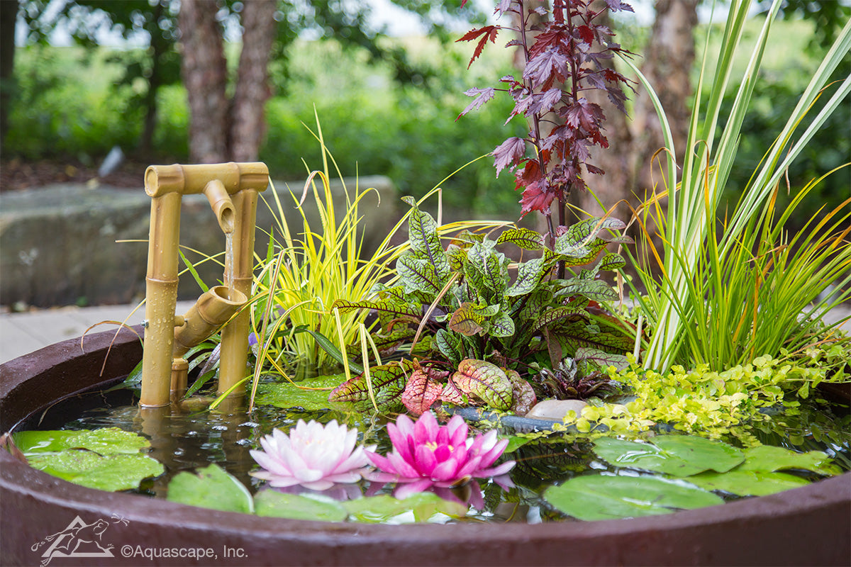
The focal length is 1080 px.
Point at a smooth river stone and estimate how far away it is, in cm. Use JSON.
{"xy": [556, 408], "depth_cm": 104.4}
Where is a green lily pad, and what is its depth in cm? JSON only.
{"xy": [625, 497], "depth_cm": 85.3}
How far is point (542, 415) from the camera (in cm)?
104.1
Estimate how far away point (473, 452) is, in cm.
89.1
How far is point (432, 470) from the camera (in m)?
0.874
